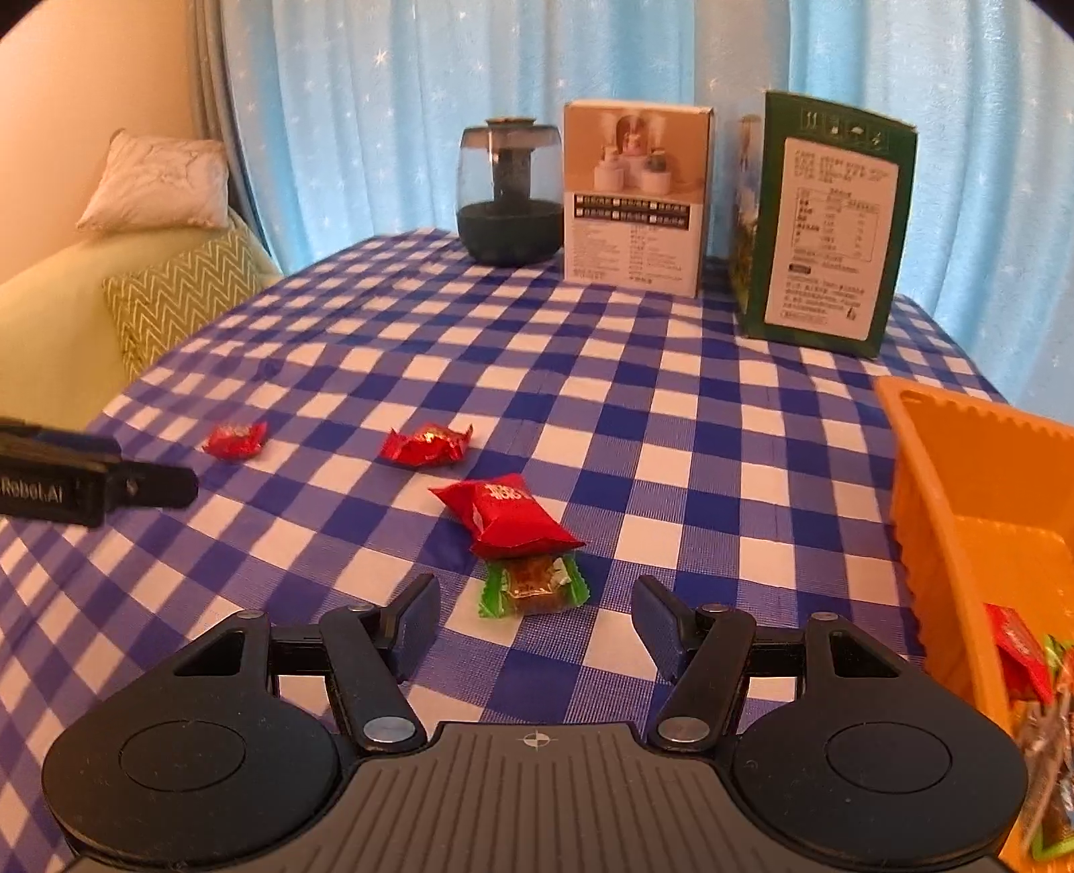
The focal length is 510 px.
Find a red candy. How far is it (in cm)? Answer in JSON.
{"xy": [434, 444], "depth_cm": 25.5}
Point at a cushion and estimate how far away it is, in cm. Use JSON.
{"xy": [158, 180], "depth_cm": 86.0}
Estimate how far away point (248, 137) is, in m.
0.982
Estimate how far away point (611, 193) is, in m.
0.411
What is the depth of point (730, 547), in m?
0.216
